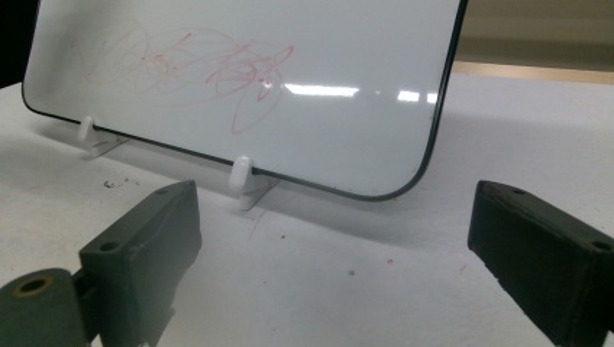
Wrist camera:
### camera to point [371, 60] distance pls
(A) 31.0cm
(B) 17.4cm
(B)

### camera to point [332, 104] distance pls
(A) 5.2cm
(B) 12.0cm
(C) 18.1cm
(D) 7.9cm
(C)

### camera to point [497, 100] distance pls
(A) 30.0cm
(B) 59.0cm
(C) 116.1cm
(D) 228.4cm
(A)

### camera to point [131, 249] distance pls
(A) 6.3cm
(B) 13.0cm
(A)

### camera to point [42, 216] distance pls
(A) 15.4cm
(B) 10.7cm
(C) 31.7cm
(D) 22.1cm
(D)

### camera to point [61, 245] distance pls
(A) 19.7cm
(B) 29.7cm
(A)

